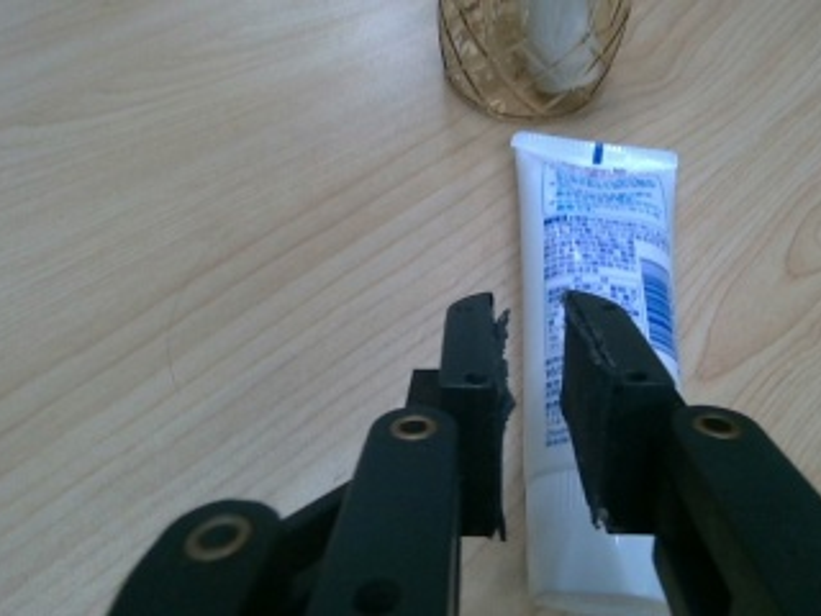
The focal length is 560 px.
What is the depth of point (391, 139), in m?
0.216
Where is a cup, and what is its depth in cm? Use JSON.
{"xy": [527, 47], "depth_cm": 19.7}
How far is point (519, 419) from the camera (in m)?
0.164
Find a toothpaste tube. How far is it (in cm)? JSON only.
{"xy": [593, 186], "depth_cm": 19.1}
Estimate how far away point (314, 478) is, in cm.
15.5
